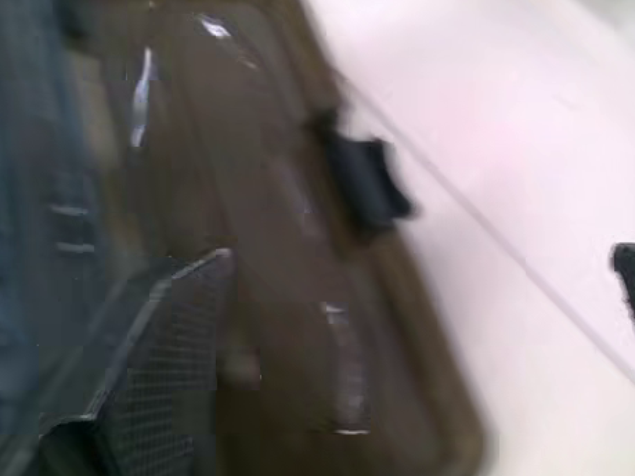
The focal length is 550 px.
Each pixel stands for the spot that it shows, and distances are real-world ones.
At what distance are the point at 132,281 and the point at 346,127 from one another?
0.519ft

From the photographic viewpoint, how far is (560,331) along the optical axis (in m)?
0.214

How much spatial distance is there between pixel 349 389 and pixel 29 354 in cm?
8.7

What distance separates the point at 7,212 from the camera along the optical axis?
0.140m

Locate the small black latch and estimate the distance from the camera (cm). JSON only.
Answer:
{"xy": [368, 179], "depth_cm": 19.9}

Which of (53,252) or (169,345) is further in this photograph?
(53,252)

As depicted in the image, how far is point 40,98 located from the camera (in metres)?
0.152

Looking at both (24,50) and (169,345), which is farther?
(24,50)

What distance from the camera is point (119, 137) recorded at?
0.568ft

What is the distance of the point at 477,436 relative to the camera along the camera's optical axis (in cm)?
16.4

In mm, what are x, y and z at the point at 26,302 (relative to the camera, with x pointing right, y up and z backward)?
(-68, -15, -131)

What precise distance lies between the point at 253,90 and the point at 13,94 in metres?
0.082

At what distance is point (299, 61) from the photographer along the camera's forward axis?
21.7 centimetres

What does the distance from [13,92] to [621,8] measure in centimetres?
39.2

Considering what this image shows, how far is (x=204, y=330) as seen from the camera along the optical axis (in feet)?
0.295

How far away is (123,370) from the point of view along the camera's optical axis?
0.206 ft

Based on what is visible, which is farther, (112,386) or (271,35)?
(271,35)

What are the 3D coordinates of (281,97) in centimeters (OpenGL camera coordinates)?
(-1.3, 5.3, -20.7)
